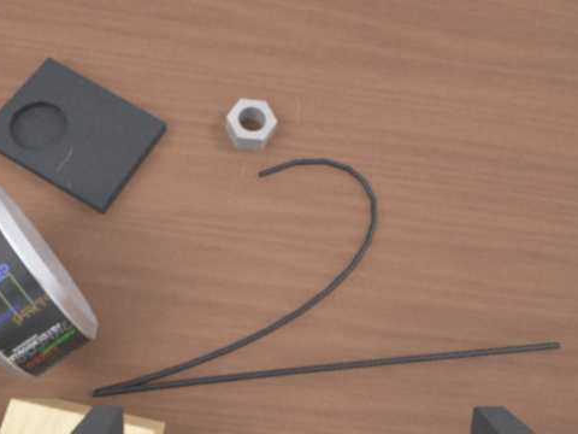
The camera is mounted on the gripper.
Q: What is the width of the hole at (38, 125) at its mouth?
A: 3.2 centimetres
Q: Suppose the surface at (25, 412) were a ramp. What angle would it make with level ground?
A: 0°
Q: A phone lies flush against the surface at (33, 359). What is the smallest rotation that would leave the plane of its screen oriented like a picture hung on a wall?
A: 21°
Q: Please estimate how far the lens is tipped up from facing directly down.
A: 22°
